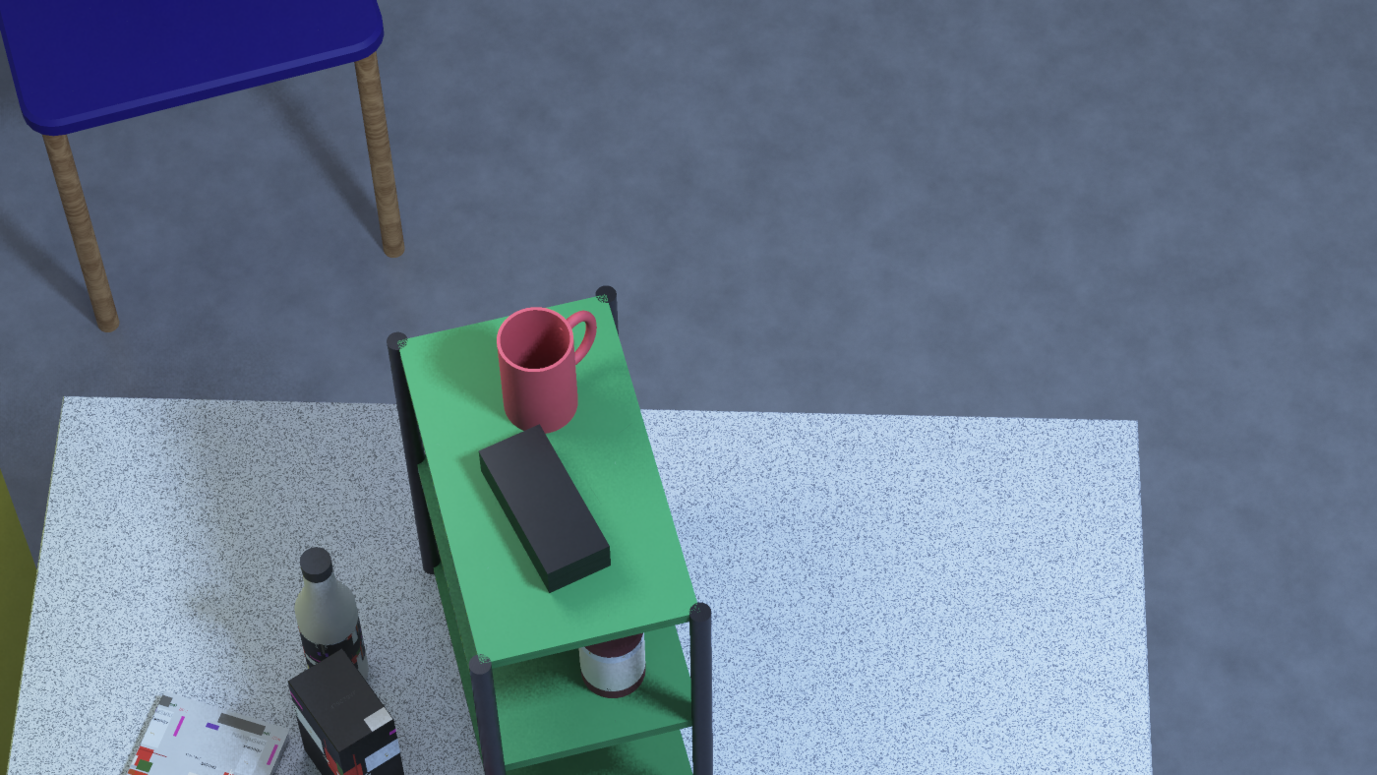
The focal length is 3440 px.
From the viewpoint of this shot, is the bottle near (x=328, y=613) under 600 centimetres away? Yes.
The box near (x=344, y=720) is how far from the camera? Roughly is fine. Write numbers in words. Three hundred twenty-eight centimetres.
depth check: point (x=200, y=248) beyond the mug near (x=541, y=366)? Yes.
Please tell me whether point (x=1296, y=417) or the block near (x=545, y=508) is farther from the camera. Point (x=1296, y=417).
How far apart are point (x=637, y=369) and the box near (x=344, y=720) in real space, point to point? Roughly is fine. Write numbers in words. One hundred eighteen centimetres.
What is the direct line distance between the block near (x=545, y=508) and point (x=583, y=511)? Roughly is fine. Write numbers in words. Three centimetres.
